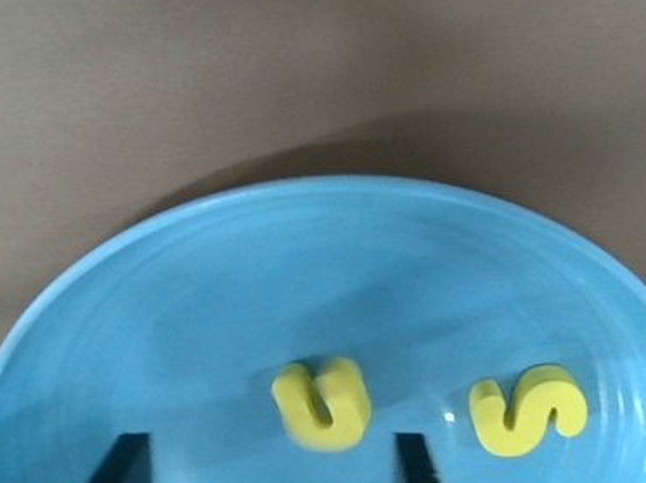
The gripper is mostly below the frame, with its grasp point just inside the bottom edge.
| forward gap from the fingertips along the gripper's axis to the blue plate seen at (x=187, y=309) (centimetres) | 1 |
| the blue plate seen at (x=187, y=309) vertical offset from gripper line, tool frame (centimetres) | 4 up |
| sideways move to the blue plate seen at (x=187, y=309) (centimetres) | 2 left |
